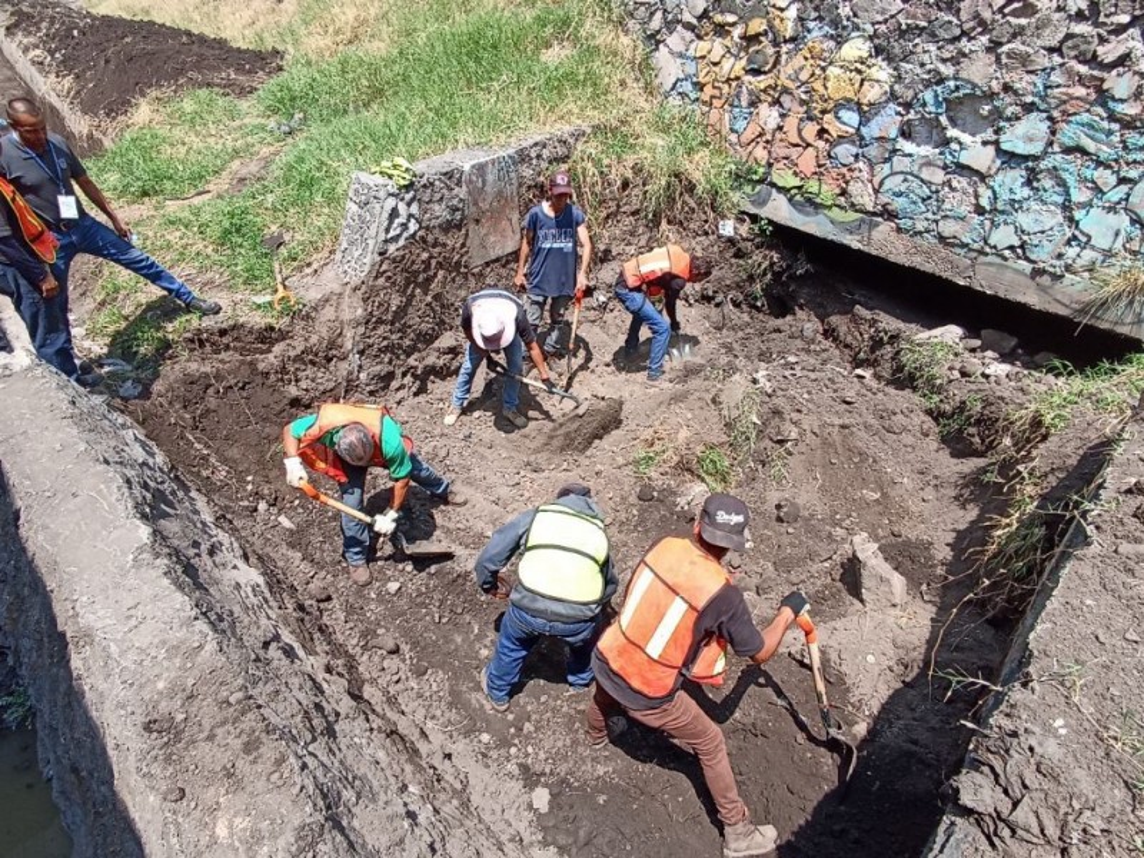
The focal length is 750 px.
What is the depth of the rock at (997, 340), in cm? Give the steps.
Edge pixels: (979, 335), (1017, 347)
Real span ≈ 30.6 cm
Span in the image = √((1017 − 979)² + (347 − 335)²) = 40 px
Distance from the camera = focal length × real span / span in the image = 750 × 30.6 / 40 = 573.8 cm
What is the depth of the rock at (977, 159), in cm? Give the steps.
Edge pixels: (958, 159), (996, 159)
Real span ≈ 28.0 cm
Span in the image = 996 − 958 = 38 px
Distance from the camera = focal length × real span / span in the image = 750 × 28.0 / 38 = 552.6 cm
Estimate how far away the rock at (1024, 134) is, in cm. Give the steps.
Edge pixels: (999, 137), (1049, 137)
Real span ≈ 34.2 cm
Span in the image = 1049 − 999 = 50 px
Distance from the camera = focal length × real span / span in the image = 750 × 34.2 / 50 = 513.0 cm
